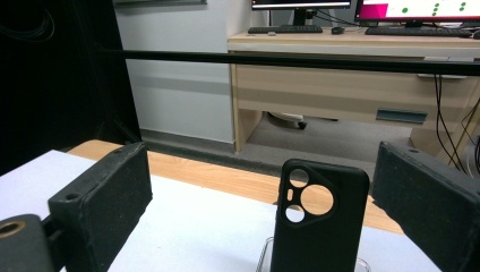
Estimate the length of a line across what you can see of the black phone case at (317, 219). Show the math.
Physical size: about 7.5 cm
Edges: (277, 214), (362, 226)
Size in pixels = sqrt((362 - 277)^2 + (226 - 214)^2) = 86 px
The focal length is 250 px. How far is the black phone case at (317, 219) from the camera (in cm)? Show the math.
Distance = focal length * physical size / size in pixels = 250 * 7.5 / 86 = 21.8 cm
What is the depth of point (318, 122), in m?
2.036
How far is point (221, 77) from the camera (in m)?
1.462
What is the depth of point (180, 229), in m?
0.362
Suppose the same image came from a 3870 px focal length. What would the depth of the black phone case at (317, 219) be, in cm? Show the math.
Distance = focal length * physical size / size in pixels = 3870 * 7.5 / 86 = 337.5 cm
